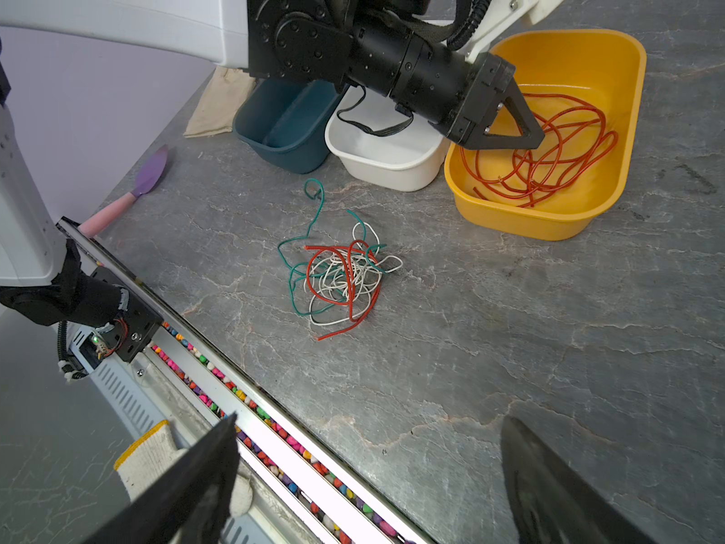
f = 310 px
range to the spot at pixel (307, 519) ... 307 millimeters
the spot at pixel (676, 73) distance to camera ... 356 millimeters
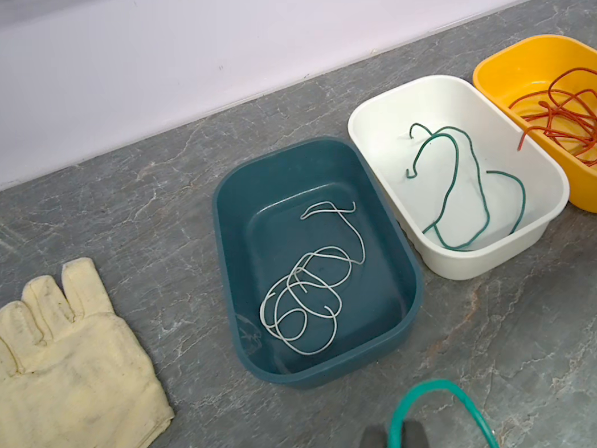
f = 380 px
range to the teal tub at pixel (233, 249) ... 416 millimeters
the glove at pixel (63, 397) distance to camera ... 414 millimeters
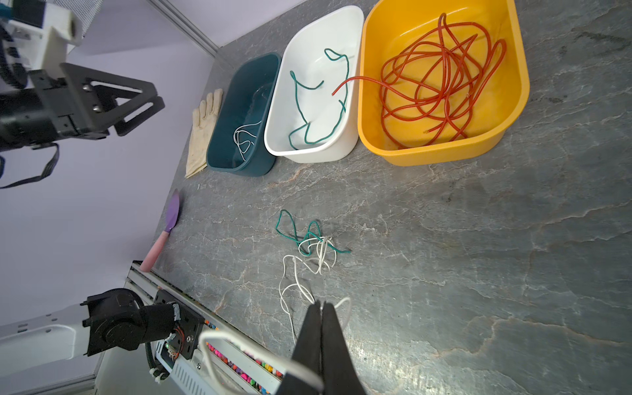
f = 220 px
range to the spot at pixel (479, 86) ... 275 millimeters
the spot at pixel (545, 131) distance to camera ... 232 millimeters
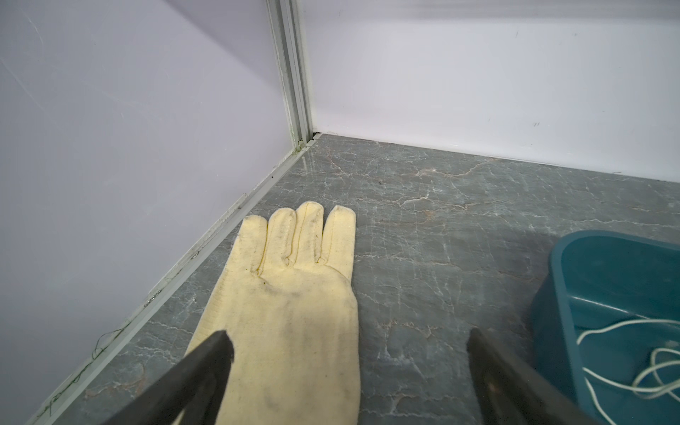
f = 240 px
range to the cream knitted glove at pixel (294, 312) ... 203 millimeters
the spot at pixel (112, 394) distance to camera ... 177 millimeters
